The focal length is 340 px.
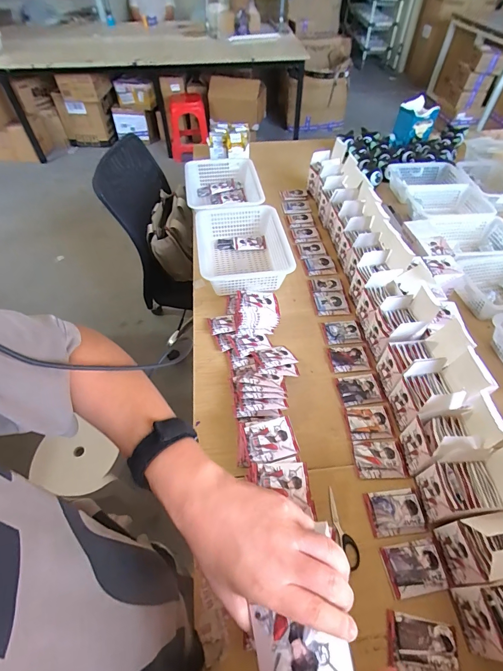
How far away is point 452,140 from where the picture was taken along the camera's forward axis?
1.63 metres

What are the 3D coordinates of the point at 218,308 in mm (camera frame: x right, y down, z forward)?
(-97, -78, 977)

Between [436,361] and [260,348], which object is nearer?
[436,361]

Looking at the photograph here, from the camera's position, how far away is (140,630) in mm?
313

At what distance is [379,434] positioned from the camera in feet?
2.38

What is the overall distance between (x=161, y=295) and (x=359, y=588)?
4.011 ft

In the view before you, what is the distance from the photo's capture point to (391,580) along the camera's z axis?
56.5 centimetres

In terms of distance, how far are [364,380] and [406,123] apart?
4.840ft

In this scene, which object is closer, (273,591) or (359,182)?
(273,591)

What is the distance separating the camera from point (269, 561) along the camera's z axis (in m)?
0.26

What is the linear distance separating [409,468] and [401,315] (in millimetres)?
359

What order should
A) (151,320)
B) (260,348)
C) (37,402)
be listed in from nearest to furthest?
1. (37,402)
2. (260,348)
3. (151,320)

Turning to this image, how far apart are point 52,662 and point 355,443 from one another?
0.60 m

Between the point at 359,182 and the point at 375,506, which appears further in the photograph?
the point at 359,182

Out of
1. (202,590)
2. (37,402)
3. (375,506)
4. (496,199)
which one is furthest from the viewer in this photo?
(496,199)

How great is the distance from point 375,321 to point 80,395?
68.1 cm

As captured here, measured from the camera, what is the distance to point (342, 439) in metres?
0.72

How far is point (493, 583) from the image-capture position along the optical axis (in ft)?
1.59

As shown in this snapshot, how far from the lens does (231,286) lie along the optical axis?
94.5 centimetres

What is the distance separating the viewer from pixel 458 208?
1.31 m

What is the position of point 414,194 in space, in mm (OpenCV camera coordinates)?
(633, -547, 1301)

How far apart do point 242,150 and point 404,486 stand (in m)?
1.39

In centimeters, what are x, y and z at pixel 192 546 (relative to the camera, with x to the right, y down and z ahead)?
(-4.9, 17.3, 27.5)
